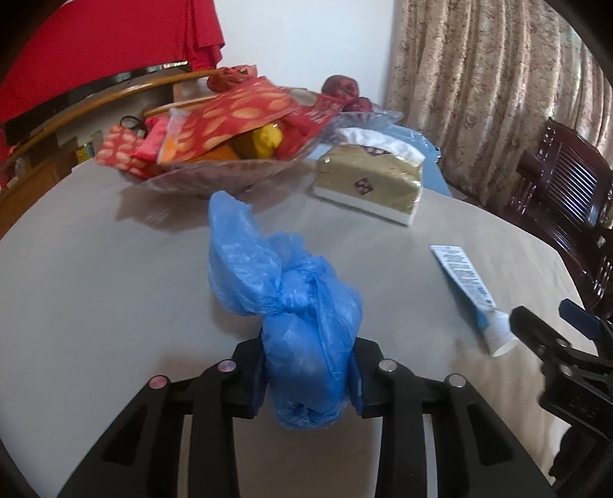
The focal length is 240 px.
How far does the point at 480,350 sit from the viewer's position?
0.457 ft

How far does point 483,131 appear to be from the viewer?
121.5cm

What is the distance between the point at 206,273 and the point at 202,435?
152 mm

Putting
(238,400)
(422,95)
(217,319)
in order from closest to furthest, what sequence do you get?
(238,400)
(217,319)
(422,95)

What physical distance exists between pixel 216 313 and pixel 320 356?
101 millimetres

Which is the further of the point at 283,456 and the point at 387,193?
the point at 387,193

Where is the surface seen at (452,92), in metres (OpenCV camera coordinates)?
(1.171, -1.352, 1.250)

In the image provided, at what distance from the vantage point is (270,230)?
22.4 cm

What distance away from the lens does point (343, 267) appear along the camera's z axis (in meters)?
0.195

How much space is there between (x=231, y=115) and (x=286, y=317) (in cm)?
20.8

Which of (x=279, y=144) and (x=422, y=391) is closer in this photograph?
(x=422, y=391)

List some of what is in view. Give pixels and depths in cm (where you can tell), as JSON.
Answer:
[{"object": "gold tissue pack", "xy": [369, 183], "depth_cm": 23.1}, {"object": "knotted blue plastic bag", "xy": [295, 306], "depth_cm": 9.1}, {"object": "grey table", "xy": [95, 298]}]

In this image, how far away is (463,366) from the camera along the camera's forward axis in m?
0.131

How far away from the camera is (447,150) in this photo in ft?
5.157

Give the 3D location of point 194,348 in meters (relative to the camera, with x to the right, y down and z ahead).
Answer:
(-0.074, 0.057, 0.134)

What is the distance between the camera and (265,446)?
97mm

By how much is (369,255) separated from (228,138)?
16.4 cm

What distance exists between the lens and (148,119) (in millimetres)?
238
